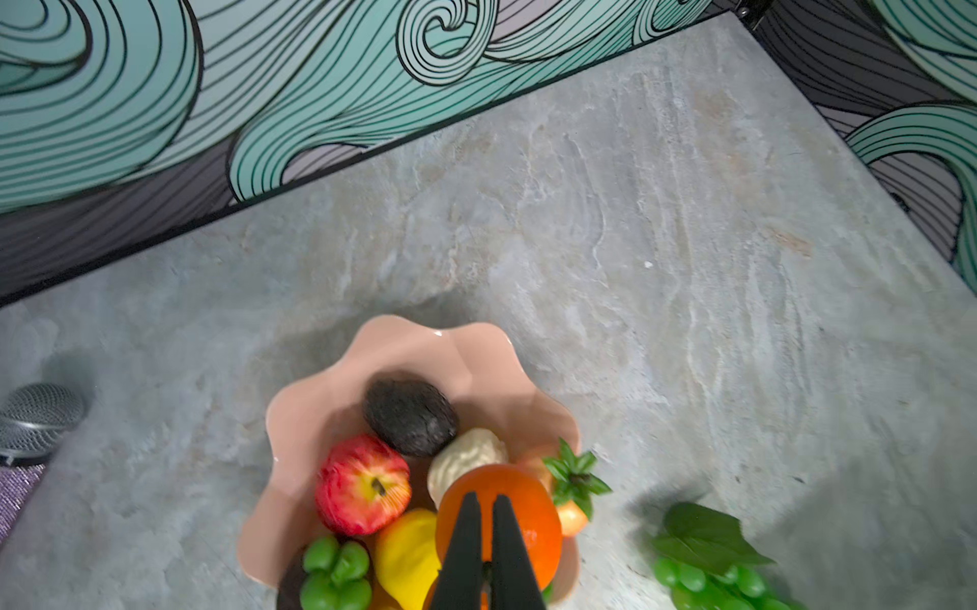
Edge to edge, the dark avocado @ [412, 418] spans 7.4 cm.
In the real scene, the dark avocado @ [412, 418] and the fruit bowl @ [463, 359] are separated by 6.6 cm, point to point.
